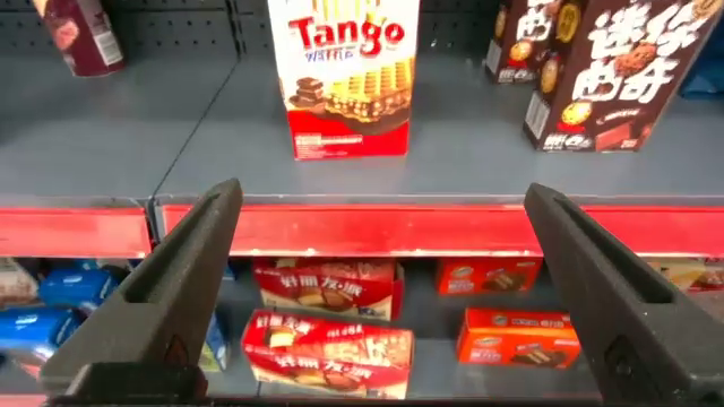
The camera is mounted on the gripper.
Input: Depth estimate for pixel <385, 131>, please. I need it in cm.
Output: Close to 32.4cm.
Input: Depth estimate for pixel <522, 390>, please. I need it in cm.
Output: Close to 57.8cm.
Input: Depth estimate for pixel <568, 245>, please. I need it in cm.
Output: Close to 9.8cm.
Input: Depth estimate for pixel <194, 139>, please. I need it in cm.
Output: Close to 35.9cm.
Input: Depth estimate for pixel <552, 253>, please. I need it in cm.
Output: Close to 10.7cm.
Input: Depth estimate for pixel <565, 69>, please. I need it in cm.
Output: Close to 28.8cm.
